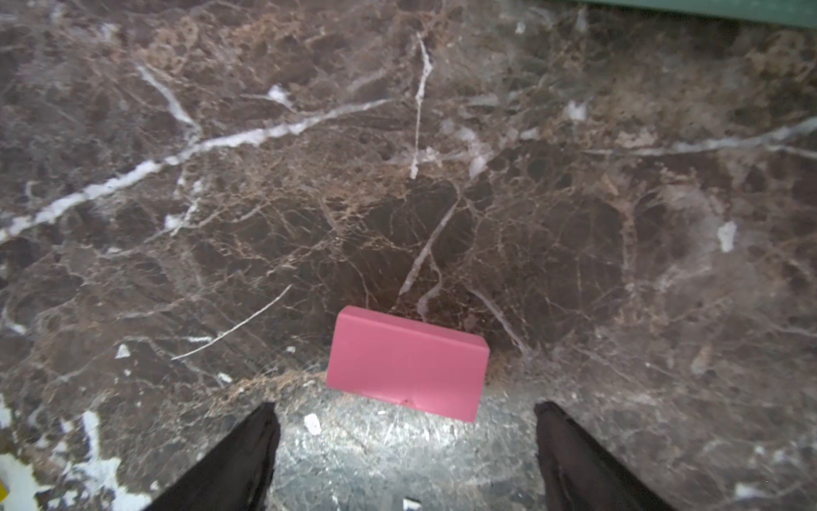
### What is the longest dimension of the pink block at pixel 398,360 (millimeters)? Digits only.
60

### How far away does the pink block at pixel 398,360 sit from the point where this was shot (millimeters)? Digits only.
111

